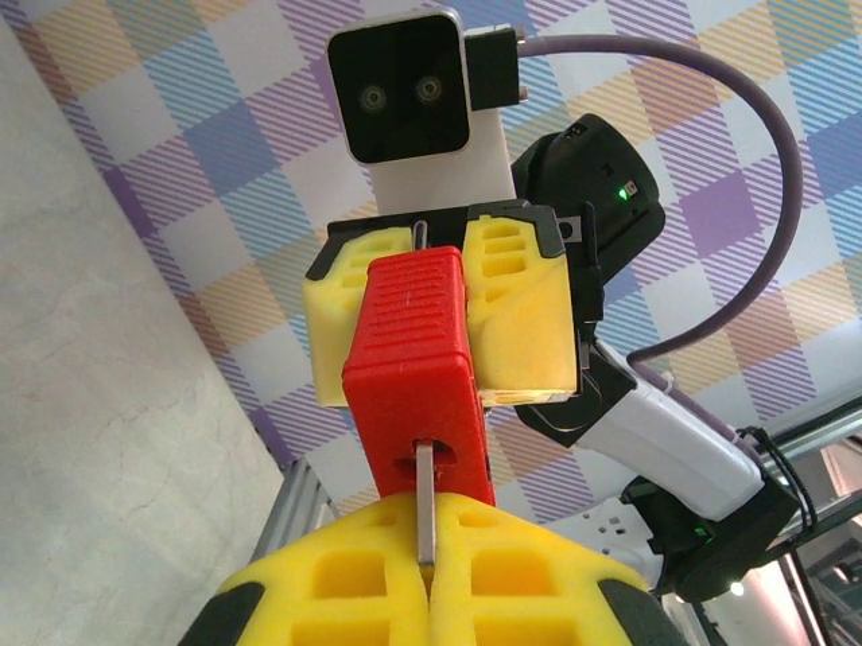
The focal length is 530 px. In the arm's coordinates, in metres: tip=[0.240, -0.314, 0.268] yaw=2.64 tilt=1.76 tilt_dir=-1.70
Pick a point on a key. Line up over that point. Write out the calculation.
Key: pixel (427, 506)
Spot straight below the gripper: (427, 524)
Gap right in the picture ≈ -0.009 m
Gap up in the picture ≈ -0.017 m (measured in the arm's xy plane; from this camera angle, the point appears above the landing spot)
Picture right, in the arm's axes = (cos(yaw), sin(yaw)) = (cos(2.64), sin(2.64)) = (-0.877, 0.481)
Picture up, in the arm's axes = (-sin(yaw), cos(yaw)) = (-0.481, -0.877)
Move = gap right × picture right + gap up × picture up = -0.009 × (-0.877, 0.481) + (-0.017) × (-0.481, -0.877) = (0.016, 0.011) m
Target = tip + move = (0.240, -0.314) + (0.016, 0.011) = (0.256, -0.303) m
Length of the move = √(0.016² + 0.011²) = 0.019 m
Already lined up (within 0.02 m)? 0.019 < 0.02, so yes
